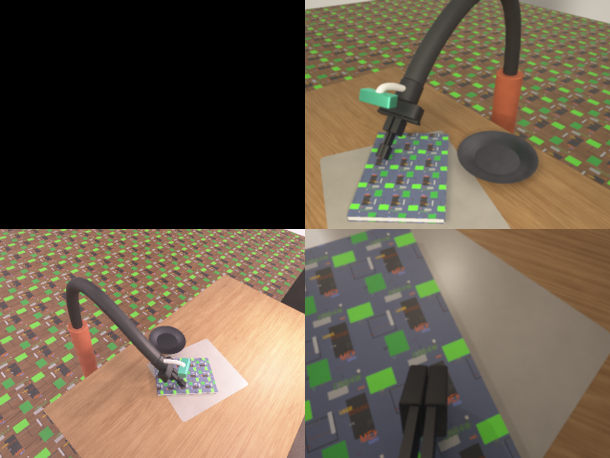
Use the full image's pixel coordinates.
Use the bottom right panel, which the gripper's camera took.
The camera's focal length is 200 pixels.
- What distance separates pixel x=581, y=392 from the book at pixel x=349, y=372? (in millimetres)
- 151 millimetres
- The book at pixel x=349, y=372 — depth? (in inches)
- The camera is 4.8 inches from the book at pixel x=349, y=372.
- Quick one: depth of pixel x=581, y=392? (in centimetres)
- That's 14.0 centimetres.
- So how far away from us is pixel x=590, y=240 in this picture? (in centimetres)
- Around 18.6 centimetres.
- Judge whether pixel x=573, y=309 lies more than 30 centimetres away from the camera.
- No.
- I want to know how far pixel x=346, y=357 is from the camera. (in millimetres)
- Close to 125 millimetres.
